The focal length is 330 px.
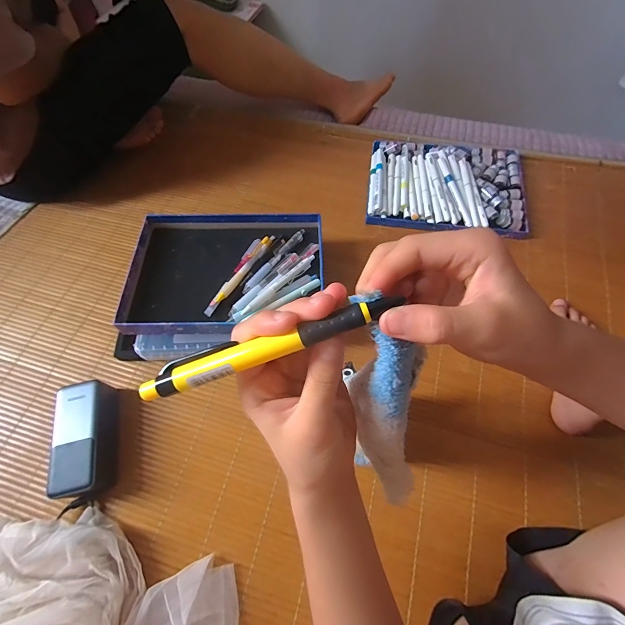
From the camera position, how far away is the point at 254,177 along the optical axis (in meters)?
0.643

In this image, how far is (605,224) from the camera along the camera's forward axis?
1.862ft

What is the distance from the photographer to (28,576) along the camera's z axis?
33.1cm

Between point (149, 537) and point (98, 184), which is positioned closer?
point (149, 537)

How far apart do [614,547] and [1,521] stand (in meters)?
0.615

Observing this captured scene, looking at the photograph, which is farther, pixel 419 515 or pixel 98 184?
pixel 98 184

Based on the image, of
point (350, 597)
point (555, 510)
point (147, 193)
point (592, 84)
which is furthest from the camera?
point (592, 84)

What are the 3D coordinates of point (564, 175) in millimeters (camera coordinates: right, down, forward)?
(466, -252, 604)

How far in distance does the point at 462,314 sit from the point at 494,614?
0.361 metres

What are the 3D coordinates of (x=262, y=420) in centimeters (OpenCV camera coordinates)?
(-2.5, 5.5, 16.6)

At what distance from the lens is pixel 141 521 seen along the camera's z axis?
0.394 m

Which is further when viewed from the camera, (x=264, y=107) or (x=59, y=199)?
(x=264, y=107)

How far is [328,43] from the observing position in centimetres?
128.4

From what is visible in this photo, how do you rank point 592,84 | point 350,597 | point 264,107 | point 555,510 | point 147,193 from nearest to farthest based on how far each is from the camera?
1. point 350,597
2. point 555,510
3. point 147,193
4. point 264,107
5. point 592,84

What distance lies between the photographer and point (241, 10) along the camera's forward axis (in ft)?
3.542

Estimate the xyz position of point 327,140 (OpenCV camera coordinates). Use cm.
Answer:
(3.1, -36.1, 68.5)

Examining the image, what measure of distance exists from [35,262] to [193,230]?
29.0 centimetres

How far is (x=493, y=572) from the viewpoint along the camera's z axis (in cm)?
36.8

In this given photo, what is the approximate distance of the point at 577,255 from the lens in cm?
54.7

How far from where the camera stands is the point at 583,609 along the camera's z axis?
24.0 cm

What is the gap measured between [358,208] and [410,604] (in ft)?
1.880

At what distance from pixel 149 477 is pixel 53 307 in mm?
313

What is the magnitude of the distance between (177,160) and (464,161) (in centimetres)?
56.4
